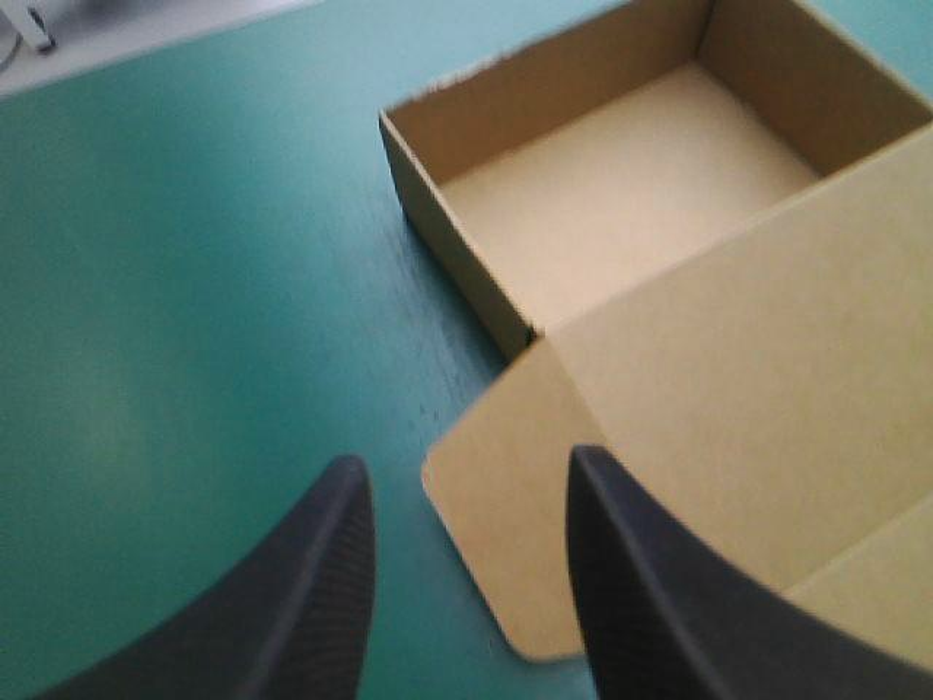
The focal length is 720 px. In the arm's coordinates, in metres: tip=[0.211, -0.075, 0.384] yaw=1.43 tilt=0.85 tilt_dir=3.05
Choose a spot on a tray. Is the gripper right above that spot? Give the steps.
Tray: pixel (627, 191)
Going straight down, the gripper lands at: (500, 636)
Gap right in the picture ≈ 0.108 m
Gap up in the picture ≈ 0.298 m
Picture right, in the arm's axes = (cos(yaw), sin(yaw)) = (cos(1.43), sin(1.43)) = (0.140, 0.990)
Picture up, in the arm's axes = (-sin(yaw), cos(yaw)) = (-0.990, 0.140)
Move = gap right × picture right + gap up × picture up = 0.108 × (0.140, 0.990) + 0.298 × (-0.990, 0.140) = (-0.280, 0.149) m
Target = tip + move = (0.211, -0.075) + (-0.280, 0.149) = (-0.069, 0.074) m
Length of the move = √((-0.280)² + 0.149²) = 0.317 m
Lined up (within 0.02 m)? 0.317 ≥ 0.02, so no
